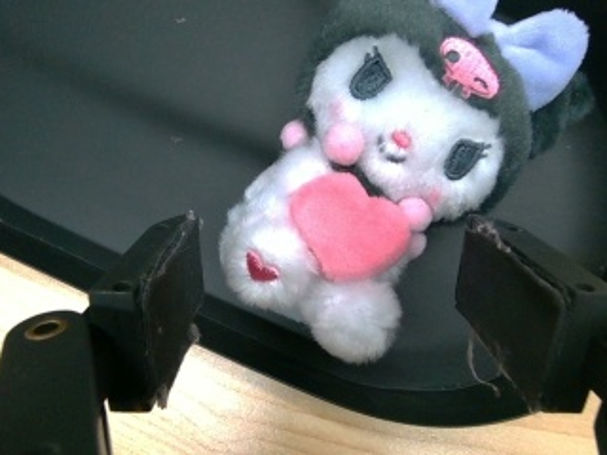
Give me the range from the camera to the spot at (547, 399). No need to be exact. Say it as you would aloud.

seven centimetres

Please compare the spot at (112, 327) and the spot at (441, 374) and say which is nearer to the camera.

the spot at (112, 327)

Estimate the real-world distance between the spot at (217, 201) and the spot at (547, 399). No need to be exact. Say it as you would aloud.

twelve centimetres

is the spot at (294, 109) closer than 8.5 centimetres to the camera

no

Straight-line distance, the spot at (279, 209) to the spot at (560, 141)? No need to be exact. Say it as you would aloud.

eleven centimetres

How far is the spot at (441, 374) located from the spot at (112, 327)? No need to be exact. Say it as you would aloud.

twelve centimetres

